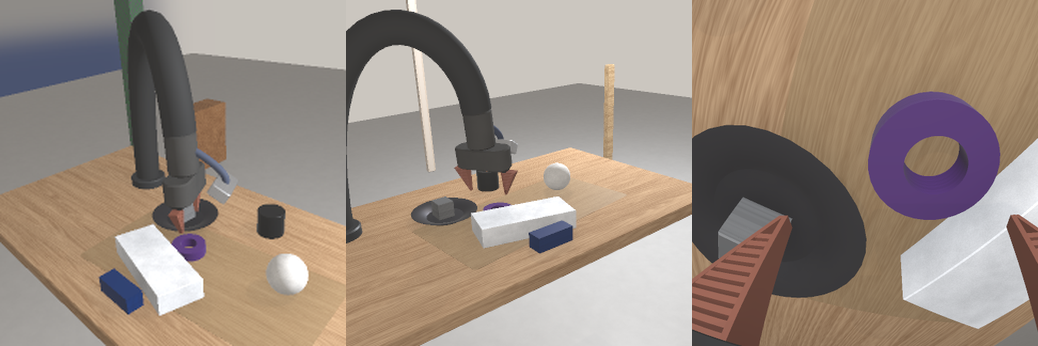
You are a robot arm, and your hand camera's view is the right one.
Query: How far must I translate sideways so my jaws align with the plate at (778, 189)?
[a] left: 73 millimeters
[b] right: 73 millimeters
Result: [a] left: 73 millimeters
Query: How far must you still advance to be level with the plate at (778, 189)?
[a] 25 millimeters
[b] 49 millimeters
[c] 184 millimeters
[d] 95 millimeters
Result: [b] 49 millimeters
